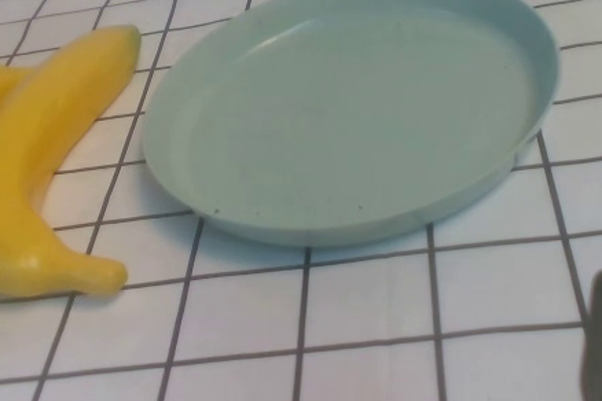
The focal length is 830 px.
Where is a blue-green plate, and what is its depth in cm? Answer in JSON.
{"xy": [355, 107], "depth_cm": 40.7}
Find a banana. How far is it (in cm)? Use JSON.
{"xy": [18, 147], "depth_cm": 38.4}
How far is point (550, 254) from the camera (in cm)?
31.6
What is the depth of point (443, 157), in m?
0.366
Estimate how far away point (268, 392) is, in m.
0.296
